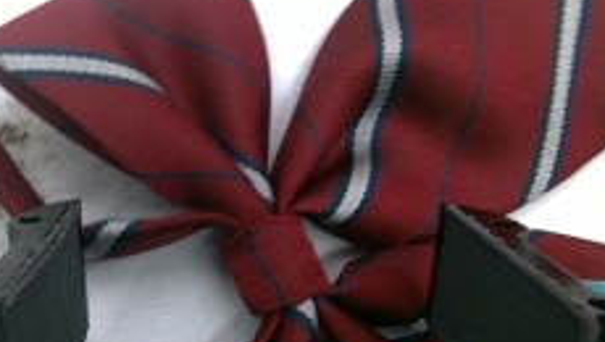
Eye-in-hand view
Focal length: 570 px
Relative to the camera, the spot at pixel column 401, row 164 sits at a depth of 11.8 cm.
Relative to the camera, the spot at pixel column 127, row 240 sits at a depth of 10.5 cm.
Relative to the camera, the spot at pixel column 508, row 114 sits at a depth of 12.3 cm.
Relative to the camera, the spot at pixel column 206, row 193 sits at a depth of 10.1 cm.
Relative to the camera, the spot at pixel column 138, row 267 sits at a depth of 11.0 cm.
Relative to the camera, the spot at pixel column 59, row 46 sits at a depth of 9.6 cm.
